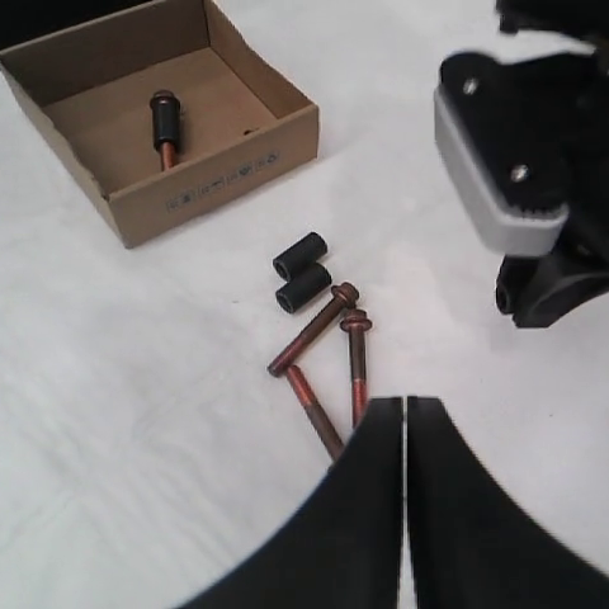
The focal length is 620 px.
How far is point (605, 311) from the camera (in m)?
0.433
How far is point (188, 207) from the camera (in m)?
0.408
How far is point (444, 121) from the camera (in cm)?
18.8
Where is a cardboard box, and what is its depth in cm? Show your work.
Pixel: (212, 164)
Endpoints: (56, 155), (256, 52)
Size in the image = √((256 − 56)² + (155 − 52)²) = 225 px
Actual size ≈ 15.4 cm
Depth = focal length × actual size / size in the image = 620 × 15.4 / 225 = 42.4 cm
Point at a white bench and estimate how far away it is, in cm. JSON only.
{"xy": [130, 430], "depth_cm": 34.5}
